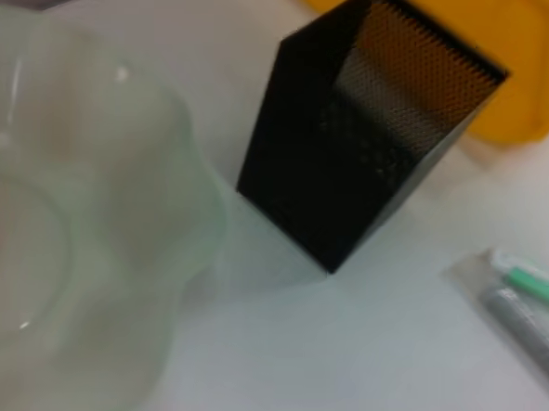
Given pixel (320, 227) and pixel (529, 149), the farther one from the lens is pixel (529, 149).
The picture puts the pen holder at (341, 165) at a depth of 9.9 inches.
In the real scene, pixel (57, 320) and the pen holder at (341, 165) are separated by 5.8 inches, point to point.
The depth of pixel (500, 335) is 12.6 inches.
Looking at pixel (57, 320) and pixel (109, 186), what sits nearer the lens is pixel (57, 320).
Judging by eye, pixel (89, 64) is 11.8 inches from the camera.
